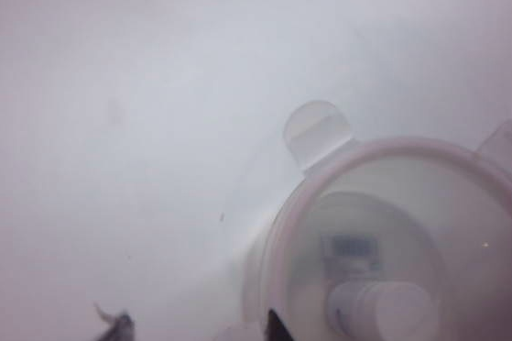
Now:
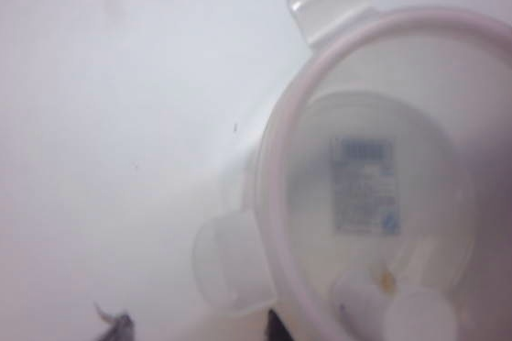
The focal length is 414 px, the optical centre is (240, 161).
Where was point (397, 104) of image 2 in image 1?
[380, 203]
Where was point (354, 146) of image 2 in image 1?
[343, 242]
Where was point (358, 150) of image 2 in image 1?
[347, 246]
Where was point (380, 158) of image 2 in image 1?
[367, 253]
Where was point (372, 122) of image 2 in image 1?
[358, 220]
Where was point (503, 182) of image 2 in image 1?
[480, 274]
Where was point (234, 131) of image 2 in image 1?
[234, 230]
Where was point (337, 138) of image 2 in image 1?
[327, 235]
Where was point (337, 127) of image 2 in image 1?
[327, 225]
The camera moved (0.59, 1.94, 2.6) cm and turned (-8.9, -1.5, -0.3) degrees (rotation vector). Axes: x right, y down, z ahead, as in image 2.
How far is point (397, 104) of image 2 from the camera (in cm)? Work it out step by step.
Match in image 1: (380, 203)
Lens distortion: small
Without the rotation = (380, 203) rotated by (8.9, 1.5, 0.3) degrees = (392, 139)
Shift in y = 139 - 104 = 35 px
Pixels from centre = 139 - 161 = -22 px
Depth = (focal length * move down - pixels from centre * move ahead) / shift = (414 * 1.94 - (-22) * 2.6) / 35 = (803.16 - (-57.2)) / 35 = 860.36 / 35 = 24.6 cm
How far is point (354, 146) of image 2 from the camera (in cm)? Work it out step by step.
Match in image 1: (343, 242)
Lens distortion: small
Without the rotation = (343, 242) rotated by (8.9, 1.5, 0.3) degrees = (352, 178)
Shift in y = 178 - 146 = 32 px
Pixels from centre = 178 - 161 = 17 px
Depth = (focal length * move down - pixels from centre * move ahead) / shift = (414 * 1.94 - 17 * 2.6) / 32 = (803.16 - 44.2) / 32 = 758.96 / 32 = 23.7 cm
